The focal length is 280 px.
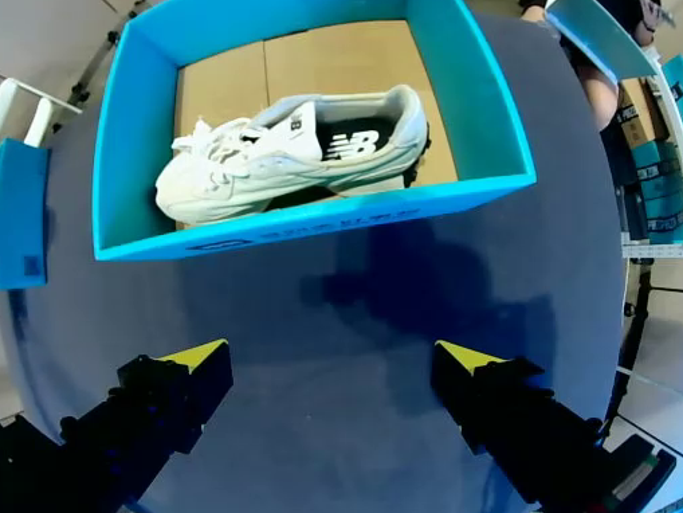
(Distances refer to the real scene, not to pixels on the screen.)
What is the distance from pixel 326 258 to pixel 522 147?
22.7 cm

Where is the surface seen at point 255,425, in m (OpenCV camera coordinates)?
(-0.114, 0.231, 0.323)

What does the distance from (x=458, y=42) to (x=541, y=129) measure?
0.198 m

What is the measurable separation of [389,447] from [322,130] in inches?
15.63

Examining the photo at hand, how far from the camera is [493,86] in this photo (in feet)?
0.585

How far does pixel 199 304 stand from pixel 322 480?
31.0 cm

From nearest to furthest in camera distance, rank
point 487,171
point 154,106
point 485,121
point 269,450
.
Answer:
point 485,121
point 487,171
point 154,106
point 269,450

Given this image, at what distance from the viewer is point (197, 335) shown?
1.061 ft

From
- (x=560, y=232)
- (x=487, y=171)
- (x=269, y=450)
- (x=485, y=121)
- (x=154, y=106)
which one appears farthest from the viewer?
(x=269, y=450)

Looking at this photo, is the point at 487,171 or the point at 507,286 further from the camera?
the point at 507,286

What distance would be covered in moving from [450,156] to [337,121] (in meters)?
0.143

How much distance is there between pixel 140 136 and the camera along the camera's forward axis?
245 millimetres

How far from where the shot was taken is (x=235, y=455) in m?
0.326

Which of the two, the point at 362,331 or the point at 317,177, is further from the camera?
the point at 362,331

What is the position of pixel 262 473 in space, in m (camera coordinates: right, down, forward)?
(-0.116, 0.332, 0.324)

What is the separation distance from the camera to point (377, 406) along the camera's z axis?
0.315m

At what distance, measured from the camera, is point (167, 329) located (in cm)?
32.6

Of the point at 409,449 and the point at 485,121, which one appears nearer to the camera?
the point at 485,121

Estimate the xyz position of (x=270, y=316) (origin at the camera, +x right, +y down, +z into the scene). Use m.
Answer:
(-0.083, 0.070, 0.318)

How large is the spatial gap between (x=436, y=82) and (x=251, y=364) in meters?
0.416

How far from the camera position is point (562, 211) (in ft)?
0.979

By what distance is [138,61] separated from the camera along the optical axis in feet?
0.715

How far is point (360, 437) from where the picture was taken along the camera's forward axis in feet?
1.039
